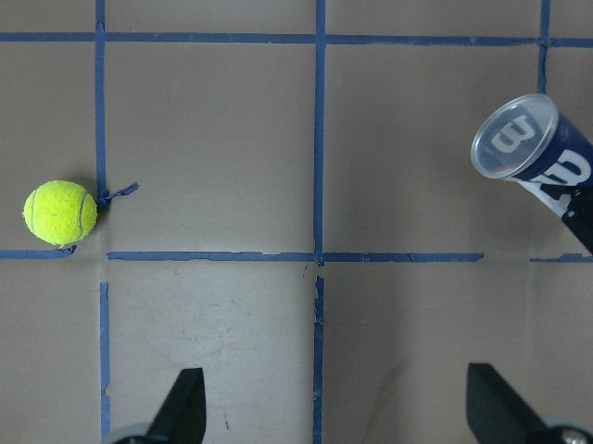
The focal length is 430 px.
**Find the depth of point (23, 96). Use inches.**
18.3 inches

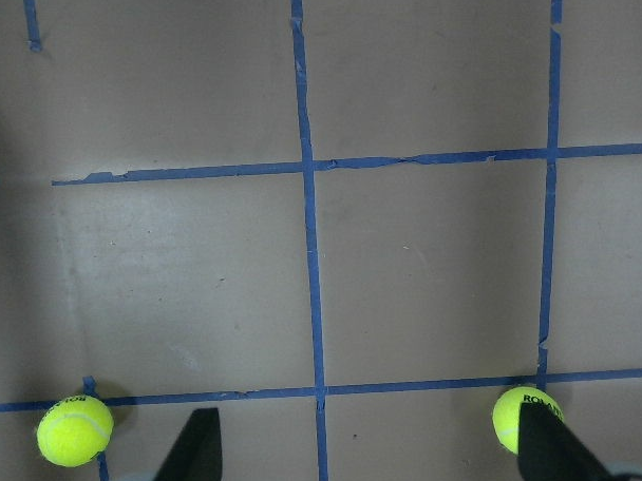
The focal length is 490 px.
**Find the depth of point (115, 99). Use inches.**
18.1 inches

